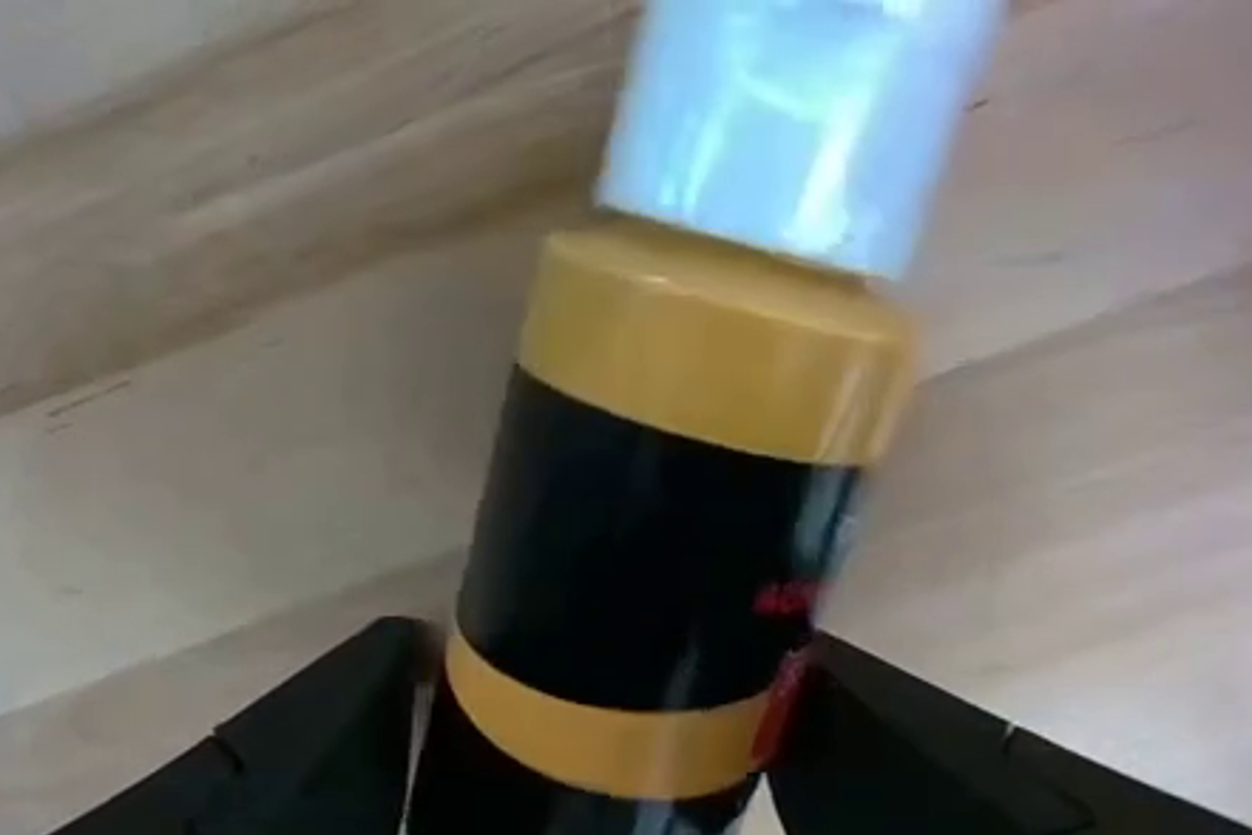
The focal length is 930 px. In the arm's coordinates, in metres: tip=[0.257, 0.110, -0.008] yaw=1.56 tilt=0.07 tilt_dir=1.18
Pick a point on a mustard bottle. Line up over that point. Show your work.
Mustard bottle: at (648, 595)
Where the gripper would land: (604, 662)
Error right in the picture ≈ -0.001 m
Error up in the picture ≈ 0.023 m
Picture right, in the arm's axes = (cos(yaw), sin(yaw)) = (cos(1.56), sin(1.56)) = (0.011, 1.000)
Picture up, in the arm's axes = (-sin(yaw), cos(yaw)) = (-1.000, 0.011)
Move = error right * picture right + error up * picture up = -0.001 * (0.011, 1.000) + 0.023 * (-1.000, 0.011) = (-0.023, -0.001) m
New position = tip + move = (0.257, 0.110) + (-0.023, -0.001) = (0.234, 0.109) m
Distance to move = sqrt((-0.023)^2 + (-0.001)^2) = 0.023 m
Lined up to begin with (within 0.02 m)? 0.023 >= 0.02, so no
